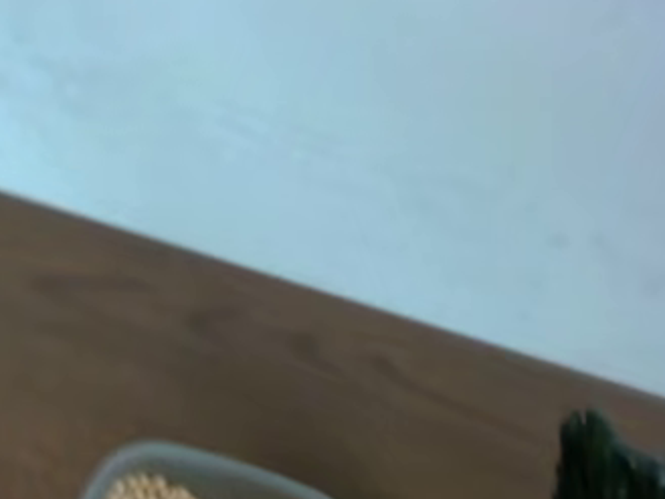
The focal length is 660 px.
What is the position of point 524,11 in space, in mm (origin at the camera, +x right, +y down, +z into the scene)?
(141, -180, 533)

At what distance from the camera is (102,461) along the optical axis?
0.419m

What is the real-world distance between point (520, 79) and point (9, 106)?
0.433m

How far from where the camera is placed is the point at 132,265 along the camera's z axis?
582 mm

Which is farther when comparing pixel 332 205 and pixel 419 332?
pixel 419 332

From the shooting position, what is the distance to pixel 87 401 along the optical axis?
0.451 meters

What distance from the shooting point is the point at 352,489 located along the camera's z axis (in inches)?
18.98

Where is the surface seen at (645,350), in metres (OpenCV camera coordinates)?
(0.314, 0.104, 0.738)

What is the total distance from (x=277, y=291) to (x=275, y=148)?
13.9 cm

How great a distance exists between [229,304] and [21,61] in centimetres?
27.9

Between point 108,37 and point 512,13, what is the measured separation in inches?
12.42

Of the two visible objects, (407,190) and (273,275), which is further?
(273,275)

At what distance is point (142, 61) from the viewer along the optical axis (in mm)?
529

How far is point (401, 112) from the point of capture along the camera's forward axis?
569 mm

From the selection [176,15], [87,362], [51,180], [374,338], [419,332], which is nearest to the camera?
[87,362]

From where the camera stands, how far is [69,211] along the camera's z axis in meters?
0.610

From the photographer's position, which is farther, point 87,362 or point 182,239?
point 182,239

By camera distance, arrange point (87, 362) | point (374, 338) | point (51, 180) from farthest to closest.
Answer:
point (374, 338) → point (51, 180) → point (87, 362)

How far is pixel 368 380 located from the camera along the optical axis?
1.953 feet

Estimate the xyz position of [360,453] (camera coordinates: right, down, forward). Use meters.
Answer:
(0.020, 0.157, 0.514)

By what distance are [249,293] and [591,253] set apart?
321 millimetres

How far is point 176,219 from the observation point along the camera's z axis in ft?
2.033

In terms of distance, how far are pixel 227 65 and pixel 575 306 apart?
1.364 feet
